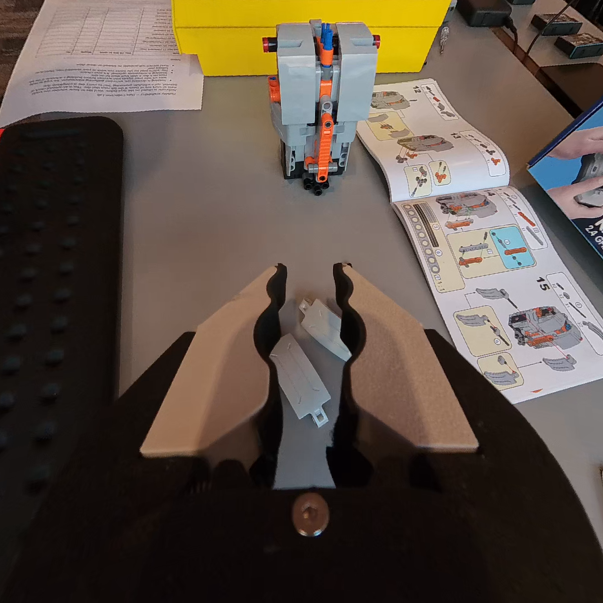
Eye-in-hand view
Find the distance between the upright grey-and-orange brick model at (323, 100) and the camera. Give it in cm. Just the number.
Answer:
21
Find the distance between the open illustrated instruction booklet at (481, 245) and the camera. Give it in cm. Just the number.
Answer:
26
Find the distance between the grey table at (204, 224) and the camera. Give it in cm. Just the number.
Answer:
27
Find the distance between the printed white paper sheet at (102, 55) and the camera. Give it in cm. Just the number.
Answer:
38
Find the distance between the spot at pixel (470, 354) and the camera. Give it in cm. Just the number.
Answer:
22
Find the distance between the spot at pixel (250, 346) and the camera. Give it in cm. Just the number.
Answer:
9
